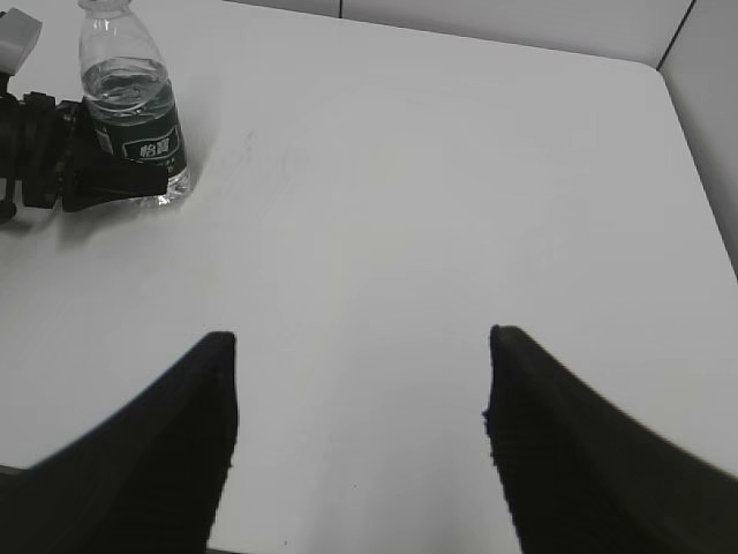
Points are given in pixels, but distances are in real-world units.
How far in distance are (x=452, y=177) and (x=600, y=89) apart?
24.5 cm

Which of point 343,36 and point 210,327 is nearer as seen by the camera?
point 210,327

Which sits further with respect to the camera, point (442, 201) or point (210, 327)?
point (442, 201)

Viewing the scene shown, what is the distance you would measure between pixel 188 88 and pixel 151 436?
1.764 feet

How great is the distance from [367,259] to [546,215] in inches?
6.72

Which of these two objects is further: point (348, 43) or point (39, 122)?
point (348, 43)

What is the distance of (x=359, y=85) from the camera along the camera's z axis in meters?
0.59

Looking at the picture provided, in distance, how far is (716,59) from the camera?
59.2 centimetres

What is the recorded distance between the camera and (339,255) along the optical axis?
17.53 inches

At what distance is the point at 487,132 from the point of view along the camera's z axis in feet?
1.86

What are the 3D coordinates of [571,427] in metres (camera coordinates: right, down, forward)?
(0.029, 0.024, 0.082)

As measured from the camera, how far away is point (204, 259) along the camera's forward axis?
16.87 inches

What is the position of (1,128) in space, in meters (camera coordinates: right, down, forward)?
(-0.246, -0.085, 0.380)

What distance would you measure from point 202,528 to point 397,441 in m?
0.27

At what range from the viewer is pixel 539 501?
3.71 inches

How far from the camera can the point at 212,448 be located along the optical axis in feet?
0.33

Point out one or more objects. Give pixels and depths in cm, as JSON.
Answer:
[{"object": "bottle", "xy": [130, 110], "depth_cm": 38.5}]

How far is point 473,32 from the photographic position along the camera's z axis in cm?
70.6
